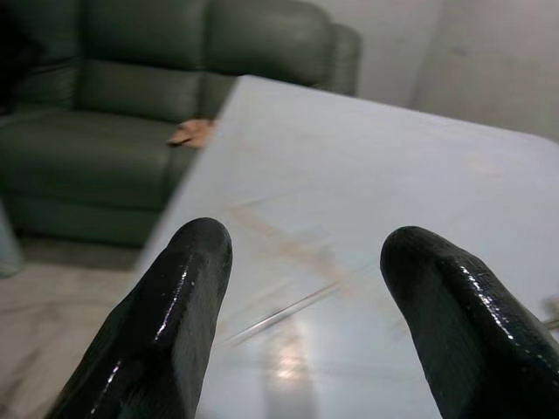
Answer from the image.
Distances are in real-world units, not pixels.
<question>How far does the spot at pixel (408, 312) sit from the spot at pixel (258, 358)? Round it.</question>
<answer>10 cm</answer>
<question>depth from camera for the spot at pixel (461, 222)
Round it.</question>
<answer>35 cm</answer>
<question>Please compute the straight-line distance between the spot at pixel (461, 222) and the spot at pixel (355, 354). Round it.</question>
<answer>22 cm</answer>
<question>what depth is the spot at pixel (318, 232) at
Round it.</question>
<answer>28 cm</answer>
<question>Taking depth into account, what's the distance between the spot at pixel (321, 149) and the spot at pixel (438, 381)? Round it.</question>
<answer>41 cm</answer>
